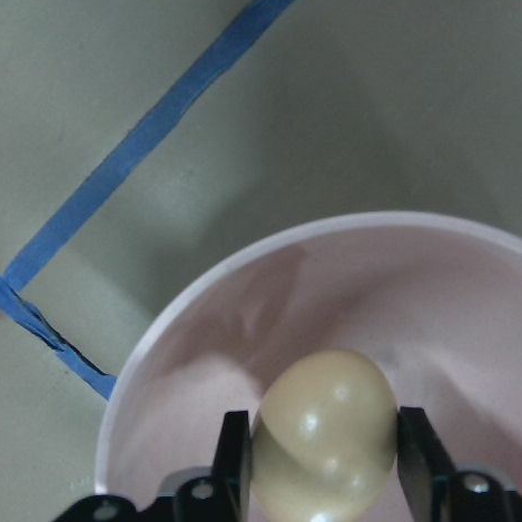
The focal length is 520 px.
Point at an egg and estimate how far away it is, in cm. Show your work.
Location: (325, 426)
Endpoints: (253, 434), (395, 437)
Span in the image = sqrt((395 - 253)^2 + (437 - 434)^2) = 142 px
True span ≈ 4.2 cm
Distance = focal length * true span / span in the image = 520 * 4.2 / 142 = 15.4 cm
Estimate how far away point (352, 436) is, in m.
0.144
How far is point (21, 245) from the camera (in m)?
0.191
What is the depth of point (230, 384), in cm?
19.2
